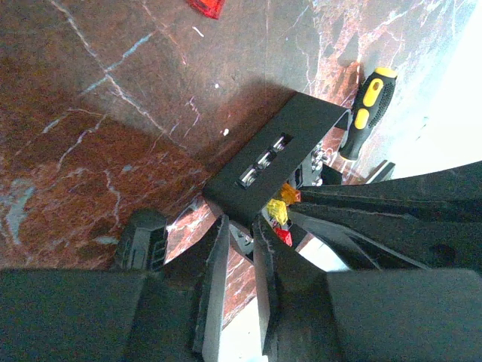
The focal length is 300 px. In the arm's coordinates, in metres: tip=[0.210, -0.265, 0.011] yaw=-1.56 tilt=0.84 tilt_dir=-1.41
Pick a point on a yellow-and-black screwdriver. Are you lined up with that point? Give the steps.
Yellow-and-black screwdriver: pixel (373, 97)
Spot straight below the gripper: (229, 217)
Gap right in the picture ≈ 0.165 m
Gap up in the picture ≈ 0.002 m
Picture right, in the arm's axes = (cos(yaw), sin(yaw)) = (cos(-1.56), sin(-1.56)) = (0.011, -1.000)
Picture up, in the arm's axes = (-sin(yaw), cos(yaw)) = (1.000, 0.011)
Move = gap right × picture right + gap up × picture up = 0.165 × (0.011, -1.000) + 0.002 × (1.000, 0.011) = (0.004, -0.165) m
New position = tip + move = (0.210, -0.265) + (0.004, -0.165) = (0.214, -0.430) m
Length of the move = √(0.004² + (-0.165)²) = 0.165 m
Lined up (within 0.02 m)? 0.165 ≥ 0.02, so no
